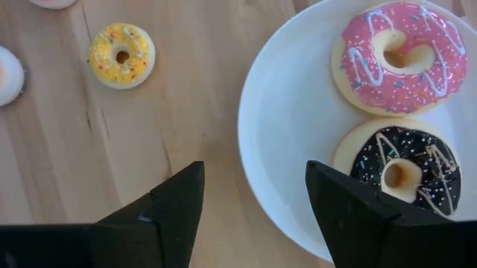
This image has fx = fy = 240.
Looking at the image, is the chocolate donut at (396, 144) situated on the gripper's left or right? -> The chocolate donut at (396, 144)? right.
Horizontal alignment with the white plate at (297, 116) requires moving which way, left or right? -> From what I can see, right.
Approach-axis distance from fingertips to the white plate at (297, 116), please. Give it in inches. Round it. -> Still 3 inches.
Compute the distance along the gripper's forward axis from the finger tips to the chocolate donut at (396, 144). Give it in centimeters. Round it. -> Still 4 centimeters.
